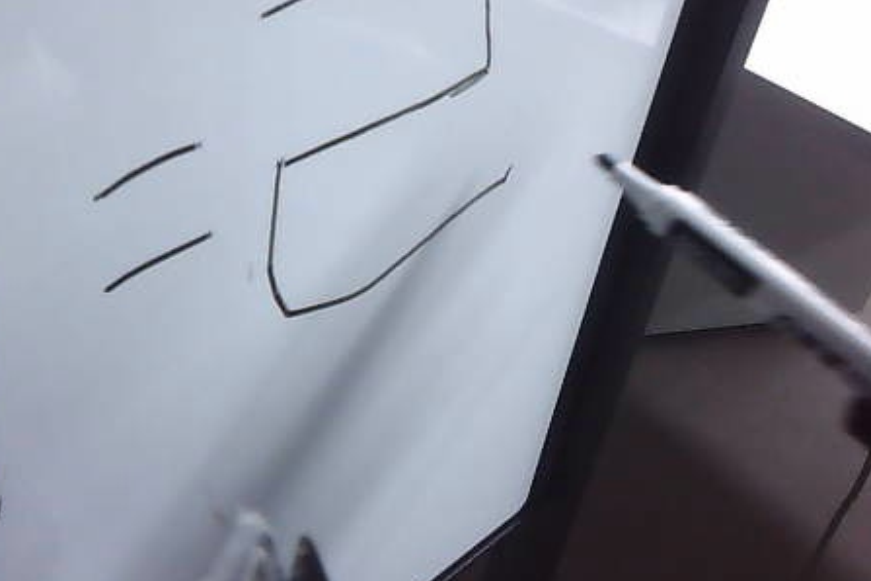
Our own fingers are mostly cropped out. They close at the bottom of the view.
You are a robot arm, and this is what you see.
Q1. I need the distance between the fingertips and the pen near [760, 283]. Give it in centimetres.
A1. 20

